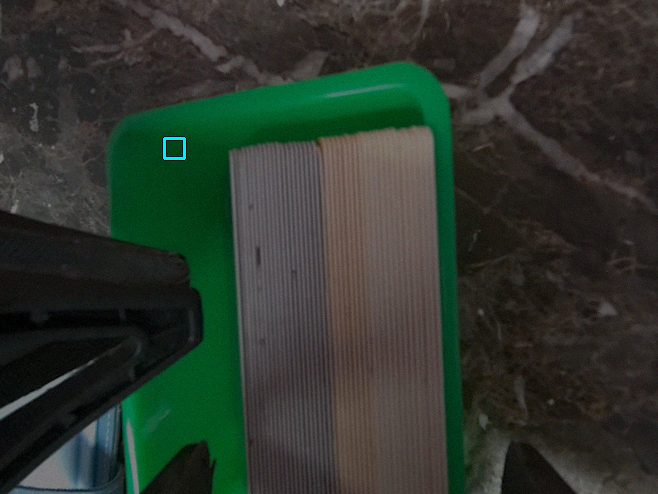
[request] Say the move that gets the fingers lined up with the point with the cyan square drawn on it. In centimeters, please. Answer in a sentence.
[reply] 4.9cm to the left and 5.2cm up should do it.
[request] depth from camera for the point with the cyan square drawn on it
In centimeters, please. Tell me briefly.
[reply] 11.9cm.
